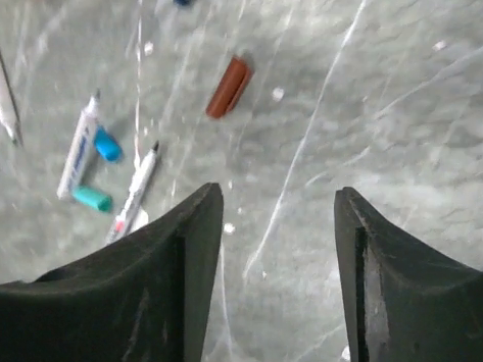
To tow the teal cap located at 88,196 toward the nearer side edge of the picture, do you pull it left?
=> yes
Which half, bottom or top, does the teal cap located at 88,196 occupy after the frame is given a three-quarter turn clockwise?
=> bottom
